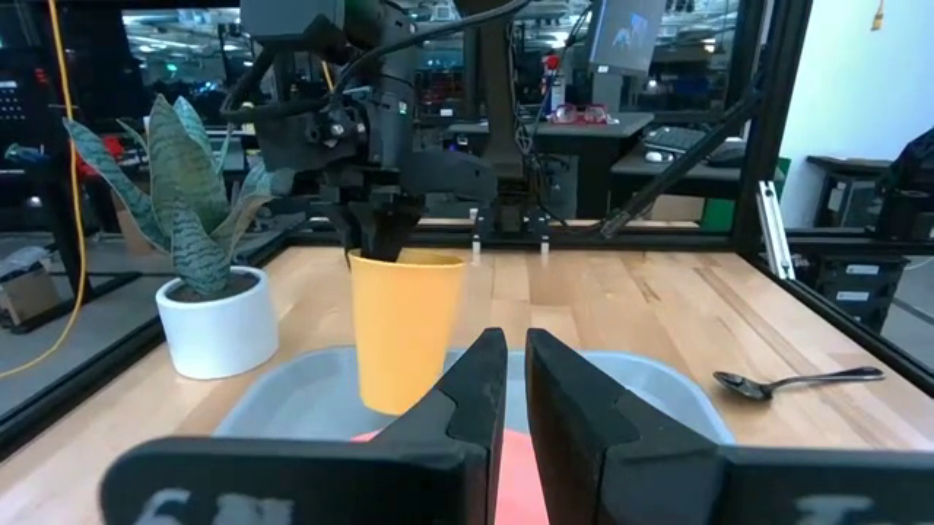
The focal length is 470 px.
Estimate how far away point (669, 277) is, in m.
0.647
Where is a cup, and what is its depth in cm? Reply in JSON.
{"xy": [406, 290], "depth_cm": 30.2}
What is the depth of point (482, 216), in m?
0.818
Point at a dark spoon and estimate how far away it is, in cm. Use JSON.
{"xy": [750, 388], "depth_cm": 39.6}
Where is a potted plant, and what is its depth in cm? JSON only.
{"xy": [215, 301], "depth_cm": 43.6}
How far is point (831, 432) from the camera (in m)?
0.360
